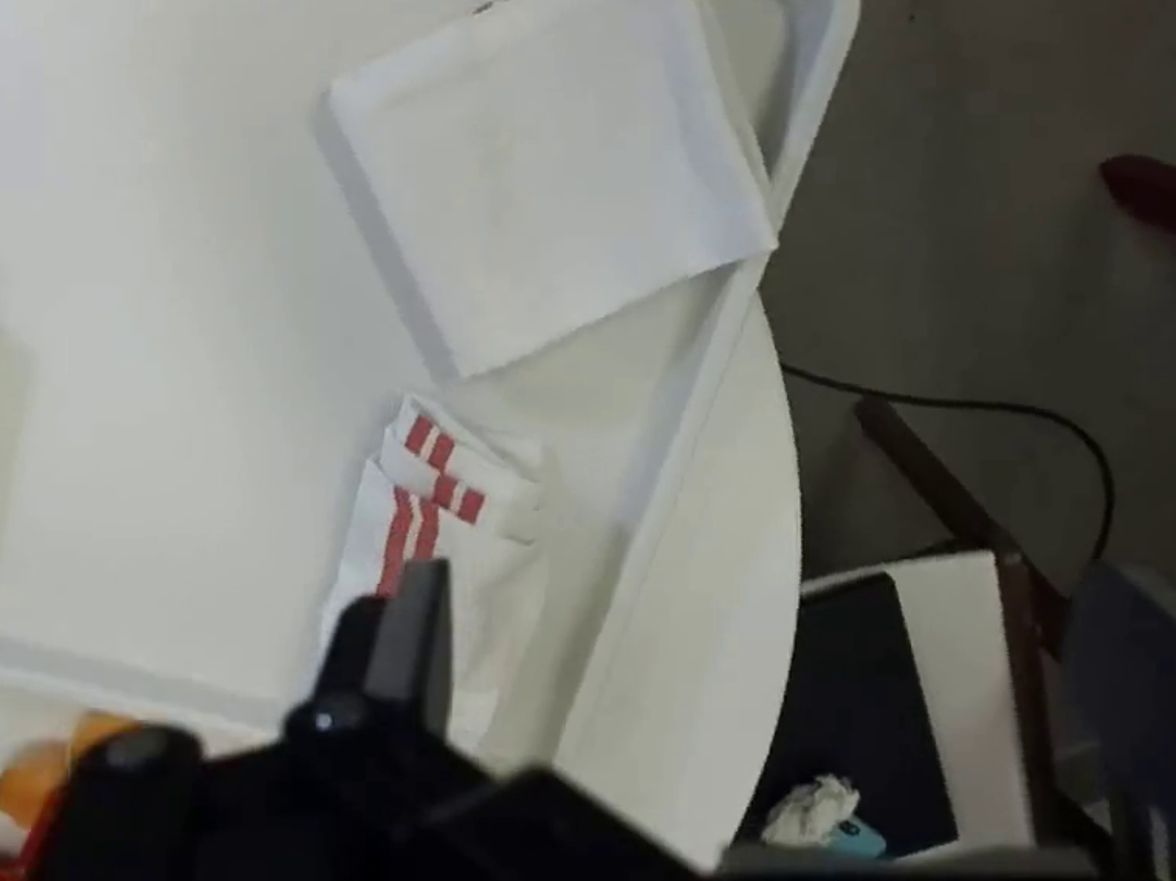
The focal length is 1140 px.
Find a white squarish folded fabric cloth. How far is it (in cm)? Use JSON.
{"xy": [555, 164], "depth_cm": 51.2}
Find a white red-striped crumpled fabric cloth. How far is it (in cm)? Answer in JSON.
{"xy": [491, 565], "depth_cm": 55.9}
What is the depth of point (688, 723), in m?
0.628
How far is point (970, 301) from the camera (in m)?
1.409
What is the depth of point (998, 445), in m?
1.478
